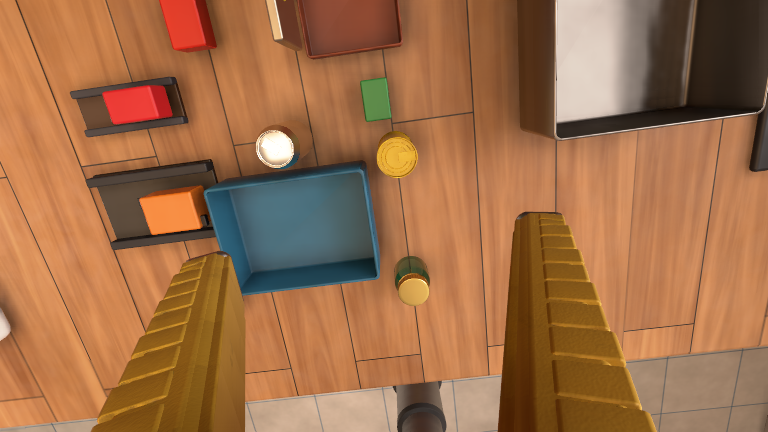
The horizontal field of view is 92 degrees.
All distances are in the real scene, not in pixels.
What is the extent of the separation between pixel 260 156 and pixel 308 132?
0.103 metres

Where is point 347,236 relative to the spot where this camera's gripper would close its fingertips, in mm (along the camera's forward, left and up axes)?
(485, 59, -16)

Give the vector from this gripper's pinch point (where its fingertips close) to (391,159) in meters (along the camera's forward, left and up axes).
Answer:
(0.362, -0.015, 0.100)

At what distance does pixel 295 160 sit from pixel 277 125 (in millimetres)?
51

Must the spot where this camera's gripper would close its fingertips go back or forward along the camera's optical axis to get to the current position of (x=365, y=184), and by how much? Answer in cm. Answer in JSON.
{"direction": "forward", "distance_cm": 38.1}

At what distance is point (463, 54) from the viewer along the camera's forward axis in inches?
22.28

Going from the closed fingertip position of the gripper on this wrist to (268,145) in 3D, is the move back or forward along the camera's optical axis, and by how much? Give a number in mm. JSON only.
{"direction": "forward", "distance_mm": 325}

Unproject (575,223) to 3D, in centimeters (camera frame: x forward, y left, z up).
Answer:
(64.9, -33.2, -1.3)

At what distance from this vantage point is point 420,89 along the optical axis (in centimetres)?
58.2

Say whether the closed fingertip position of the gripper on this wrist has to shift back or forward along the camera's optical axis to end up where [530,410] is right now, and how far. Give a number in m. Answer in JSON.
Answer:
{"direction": "back", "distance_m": 0.102}

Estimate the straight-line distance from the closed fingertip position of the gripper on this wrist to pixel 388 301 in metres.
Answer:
0.549

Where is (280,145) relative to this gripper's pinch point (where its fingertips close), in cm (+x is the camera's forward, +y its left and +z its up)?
(32.6, 13.2, 11.2)

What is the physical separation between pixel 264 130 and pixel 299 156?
0.056 m

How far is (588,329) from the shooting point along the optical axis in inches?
3.19

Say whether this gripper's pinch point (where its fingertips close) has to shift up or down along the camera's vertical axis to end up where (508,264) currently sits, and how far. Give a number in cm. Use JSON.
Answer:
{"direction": "down", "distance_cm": 6.8}

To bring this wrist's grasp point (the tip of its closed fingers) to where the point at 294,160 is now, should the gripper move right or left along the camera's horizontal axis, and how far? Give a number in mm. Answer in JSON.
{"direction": "left", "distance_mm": 117}

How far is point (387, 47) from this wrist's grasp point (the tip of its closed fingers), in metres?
0.462

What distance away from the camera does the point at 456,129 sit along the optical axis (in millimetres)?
600

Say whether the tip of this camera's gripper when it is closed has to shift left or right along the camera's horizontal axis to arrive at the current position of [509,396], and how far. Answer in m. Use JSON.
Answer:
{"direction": "right", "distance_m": 0.028}

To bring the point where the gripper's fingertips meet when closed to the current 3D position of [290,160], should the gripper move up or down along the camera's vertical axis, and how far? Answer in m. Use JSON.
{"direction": "up", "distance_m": 0.093}
